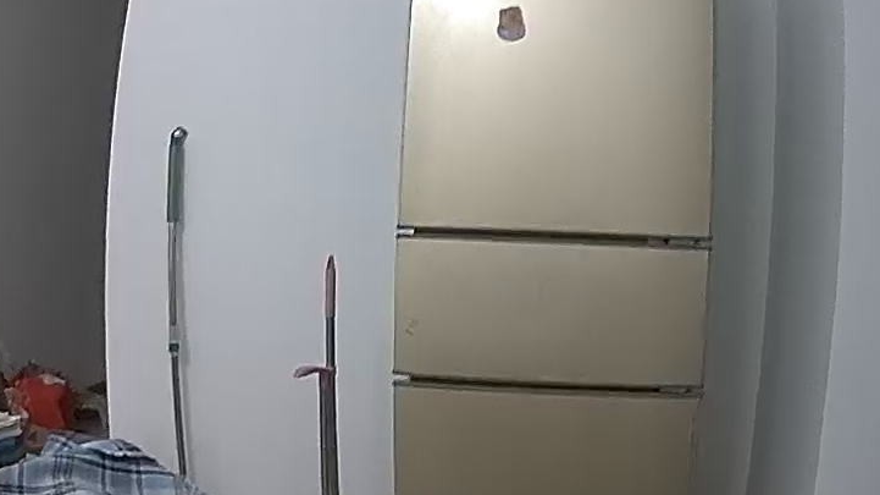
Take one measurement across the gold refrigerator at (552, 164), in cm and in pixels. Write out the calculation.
True span ≈ 50.9 cm
Opposite edges: (402, 160), (710, 170)
Span in pixels = √((710 - 402)² + (170 - 160)²) = 308 px
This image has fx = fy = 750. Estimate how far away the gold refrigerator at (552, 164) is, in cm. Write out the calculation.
Depth = focal length × true span / span in pixels = 750 × 50.9 / 308 = 123.9 cm
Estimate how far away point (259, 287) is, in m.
1.74
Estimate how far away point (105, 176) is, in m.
3.31
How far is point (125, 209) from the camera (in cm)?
172.8
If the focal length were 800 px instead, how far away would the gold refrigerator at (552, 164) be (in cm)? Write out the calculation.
Depth = focal length × true span / span in pixels = 800 × 50.9 / 308 = 132.2 cm
